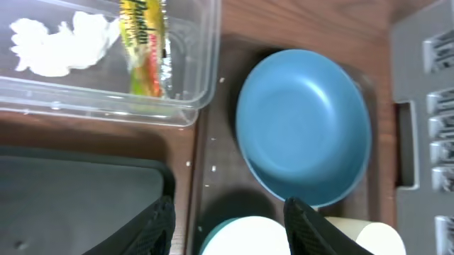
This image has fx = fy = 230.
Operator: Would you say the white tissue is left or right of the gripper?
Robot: left
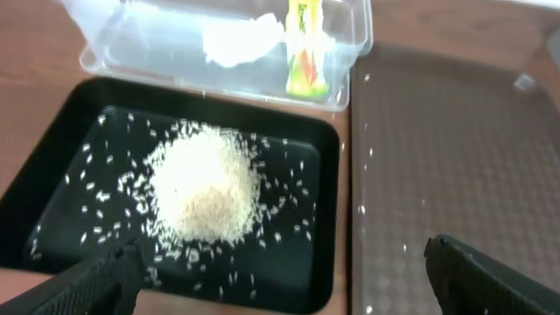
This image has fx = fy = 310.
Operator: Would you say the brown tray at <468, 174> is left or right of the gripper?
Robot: right
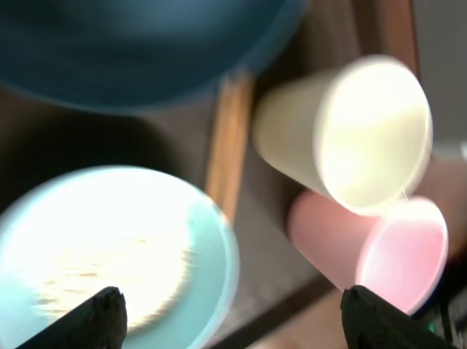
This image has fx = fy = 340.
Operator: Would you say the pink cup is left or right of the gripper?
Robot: right
